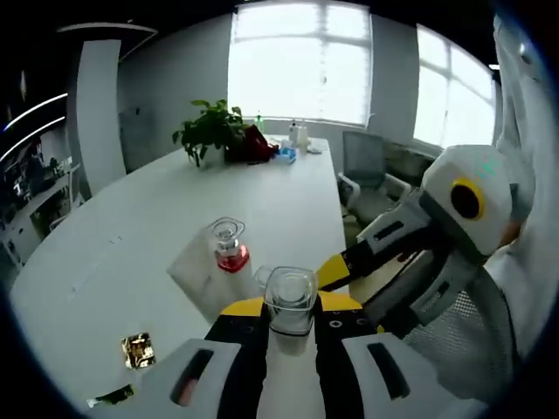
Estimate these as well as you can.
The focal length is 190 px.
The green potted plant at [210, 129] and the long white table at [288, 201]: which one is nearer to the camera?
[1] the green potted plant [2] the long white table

2

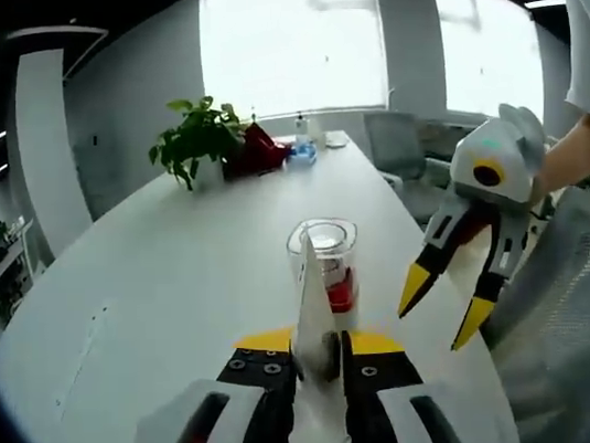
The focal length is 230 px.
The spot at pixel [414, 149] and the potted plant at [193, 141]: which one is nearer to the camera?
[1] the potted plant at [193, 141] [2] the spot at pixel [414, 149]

1

